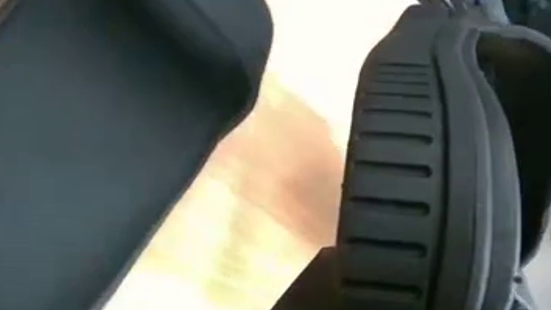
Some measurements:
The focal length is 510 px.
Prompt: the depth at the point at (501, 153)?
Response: Around 7.2 cm.

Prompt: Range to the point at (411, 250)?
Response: Around 6.7 cm.

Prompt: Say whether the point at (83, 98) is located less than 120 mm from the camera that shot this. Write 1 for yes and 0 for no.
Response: 0

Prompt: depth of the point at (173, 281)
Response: Around 21.8 cm.

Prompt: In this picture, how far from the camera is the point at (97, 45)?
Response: Around 21.4 cm.

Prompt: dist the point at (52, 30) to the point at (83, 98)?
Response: Around 2.9 cm.

